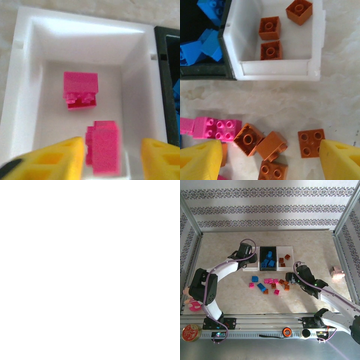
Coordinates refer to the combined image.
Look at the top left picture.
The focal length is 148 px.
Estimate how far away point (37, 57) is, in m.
0.139
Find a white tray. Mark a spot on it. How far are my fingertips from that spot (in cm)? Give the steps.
Where the fingertips would meet: pixel (112, 145), depth ≈ 9.4 cm
White tray: pixel (27, 93), depth ≈ 11.7 cm
Forward = object depth - fingertip depth = 11.7 - 9.4 = 2.3 cm
Right of the fingertips ≈ -6.7 cm
Down from the fingertips ≈ -3.2 cm
Straight-line distance = √(forward² + right² + down²) = √(2.3² + (-6.7)² + (-3.2)²) = 7.8 cm
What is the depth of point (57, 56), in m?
0.174
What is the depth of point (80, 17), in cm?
12.8
